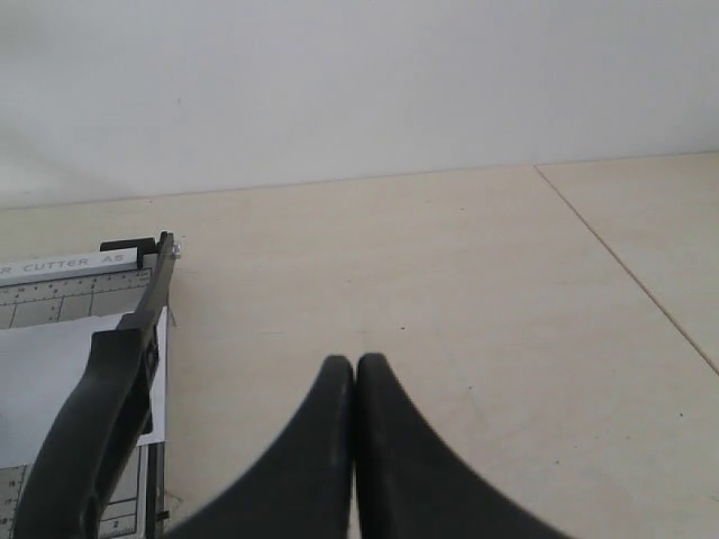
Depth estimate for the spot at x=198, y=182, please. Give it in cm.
57.2 cm

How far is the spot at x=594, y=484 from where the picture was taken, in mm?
342 mm

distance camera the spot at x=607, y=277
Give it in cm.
49.4 cm

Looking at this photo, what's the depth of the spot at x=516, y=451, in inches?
14.1 in

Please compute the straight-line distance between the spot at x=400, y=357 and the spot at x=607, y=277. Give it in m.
0.213 m

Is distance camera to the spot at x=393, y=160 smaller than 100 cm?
yes

